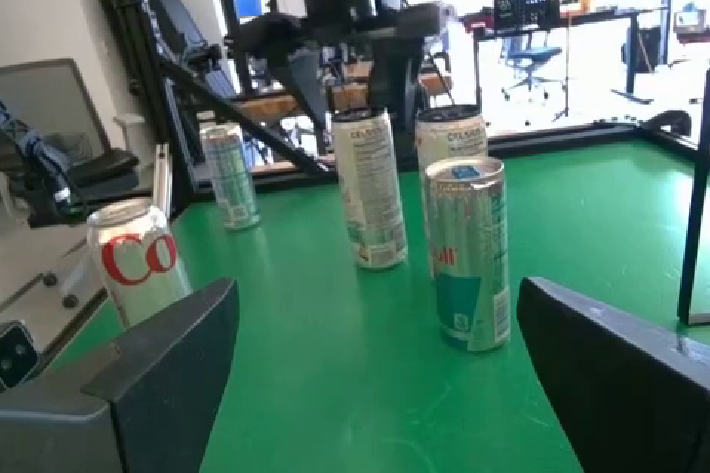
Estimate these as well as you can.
Operator: To tow the blue-tabbed can at [467, 221] toward the nearer side edge of the picture, do you pull it left?
Robot: no
Operator: To guide a person at the camera from the blue-tabbed can at [467, 221] to the silver Diet Coke can at [131, 239], do I say go left or right?
Robot: left
Operator: From the middle of the image, which direction, right or left, should a sideways sweep go so that it reaches the border having never met the silver Diet Coke can at [131, 239]?
Robot: right
